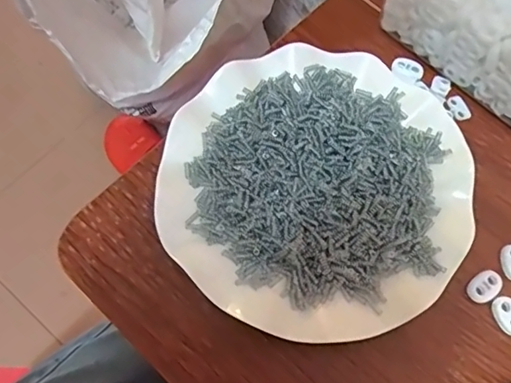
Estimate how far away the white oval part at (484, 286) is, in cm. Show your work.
Opposite edges: (497, 273), (471, 300)
Real span ≈ 2.2 cm
Span in pixels = sqrt((497 - 471)^2 + (300 - 273)^2) = 37 px
Focal length ≈ 510 px
Distance = focal length * real span / span in pixels = 510 * 2.2 / 37 = 30.3 cm
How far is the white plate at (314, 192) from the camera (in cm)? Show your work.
Opposite edges: (154, 192), (473, 192)
Real span ≈ 19.5 cm
Span in pixels = 473 - 154 = 319 px
Distance = focal length * real span / span in pixels = 510 * 19.5 / 319 = 31.2 cm
